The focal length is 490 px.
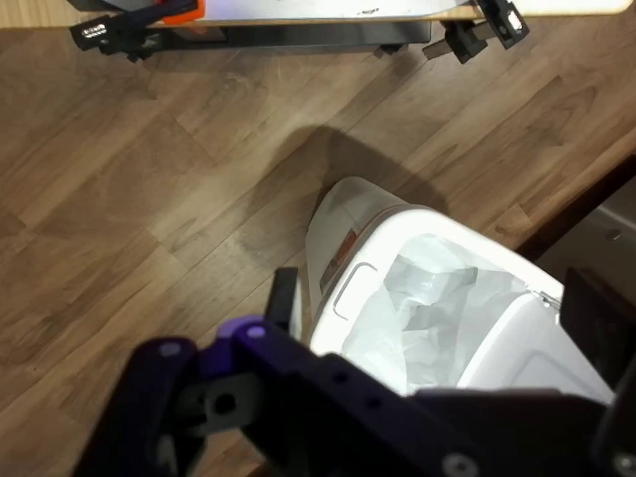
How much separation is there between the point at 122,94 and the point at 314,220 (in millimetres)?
520

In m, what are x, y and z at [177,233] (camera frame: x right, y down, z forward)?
(-0.344, -0.012, 1.219)

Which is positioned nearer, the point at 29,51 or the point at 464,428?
the point at 464,428

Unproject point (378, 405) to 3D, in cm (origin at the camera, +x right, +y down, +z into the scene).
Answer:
(1.1, 2.9, 8.4)

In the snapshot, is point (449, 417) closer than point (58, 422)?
Yes

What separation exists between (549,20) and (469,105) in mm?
284

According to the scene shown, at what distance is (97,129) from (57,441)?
0.828 m

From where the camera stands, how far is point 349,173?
123.3 cm

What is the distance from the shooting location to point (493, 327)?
0.811 m

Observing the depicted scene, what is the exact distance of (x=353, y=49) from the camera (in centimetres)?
115.8

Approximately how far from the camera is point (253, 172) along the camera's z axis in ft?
3.949

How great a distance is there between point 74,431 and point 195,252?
0.587 metres

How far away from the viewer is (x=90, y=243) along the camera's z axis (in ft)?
3.937

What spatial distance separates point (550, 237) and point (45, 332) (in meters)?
1.363

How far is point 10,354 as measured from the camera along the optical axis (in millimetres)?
1246

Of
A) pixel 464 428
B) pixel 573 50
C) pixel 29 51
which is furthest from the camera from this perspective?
pixel 573 50

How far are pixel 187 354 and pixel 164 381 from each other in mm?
10

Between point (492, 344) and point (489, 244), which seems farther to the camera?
point (492, 344)

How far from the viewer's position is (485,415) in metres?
0.089

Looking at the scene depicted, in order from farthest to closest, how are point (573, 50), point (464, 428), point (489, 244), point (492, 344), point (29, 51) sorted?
point (573, 50) → point (29, 51) → point (492, 344) → point (489, 244) → point (464, 428)

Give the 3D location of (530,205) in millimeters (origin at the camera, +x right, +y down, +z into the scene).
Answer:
(591, -91, 1321)

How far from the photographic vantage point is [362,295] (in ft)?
2.286

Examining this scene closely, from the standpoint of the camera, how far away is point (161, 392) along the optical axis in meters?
0.095
